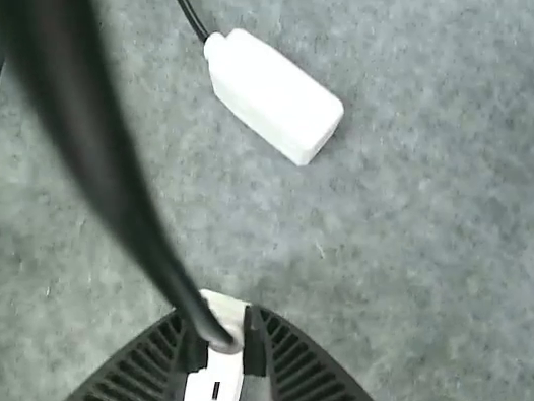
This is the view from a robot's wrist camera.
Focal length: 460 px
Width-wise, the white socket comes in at 1.2 in.
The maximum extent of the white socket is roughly 2.3 in.
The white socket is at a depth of 6.3 in.
